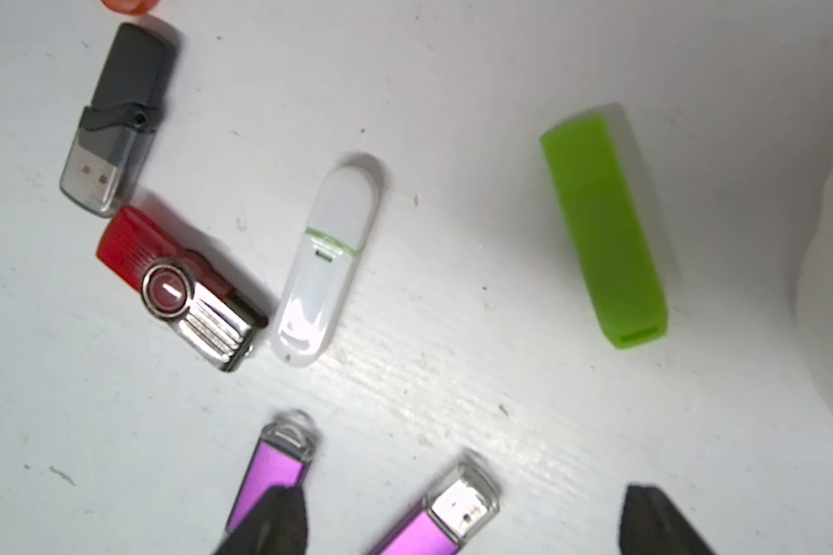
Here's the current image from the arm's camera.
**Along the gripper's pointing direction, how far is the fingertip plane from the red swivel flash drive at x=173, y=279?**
0.07 m

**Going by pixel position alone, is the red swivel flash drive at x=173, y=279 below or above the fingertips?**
above

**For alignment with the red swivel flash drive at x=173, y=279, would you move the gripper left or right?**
left

